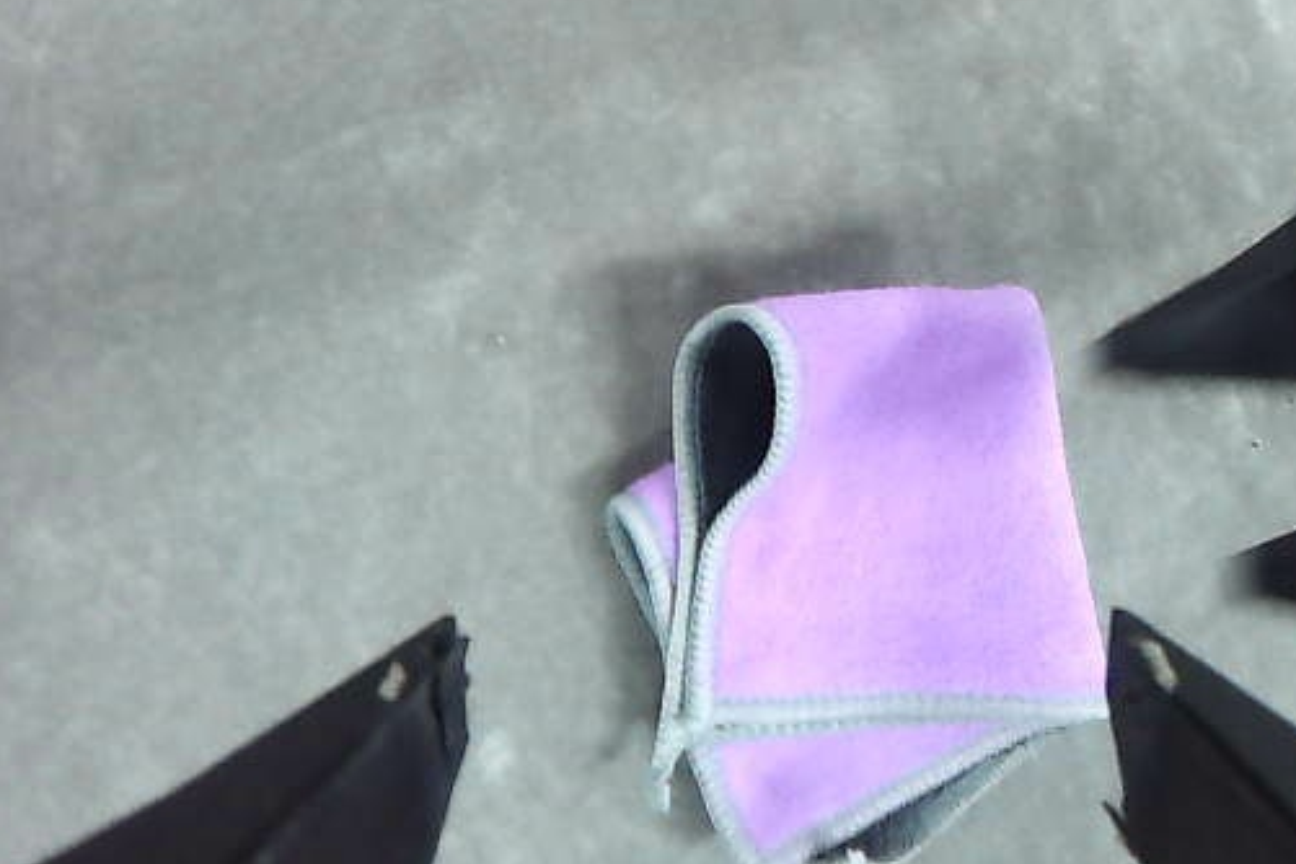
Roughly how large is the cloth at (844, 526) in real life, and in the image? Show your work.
Actual span ≈ 14.7 cm
Edge pixels: (803, 295), (903, 858)
Span in the image = √((903 − 803)² + (858 − 295)²) = 572 px
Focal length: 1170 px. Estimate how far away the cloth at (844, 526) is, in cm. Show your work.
Depth = focal length × actual span / span in the image = 1170 × 14.7 / 572 = 30.1 cm
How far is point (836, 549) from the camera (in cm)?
30.1
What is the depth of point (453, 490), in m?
0.274
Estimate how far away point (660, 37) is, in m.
0.317
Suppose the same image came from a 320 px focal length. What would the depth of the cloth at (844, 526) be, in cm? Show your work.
Depth = focal length × actual span / span in the image = 320 × 14.7 / 572 = 8.2 cm
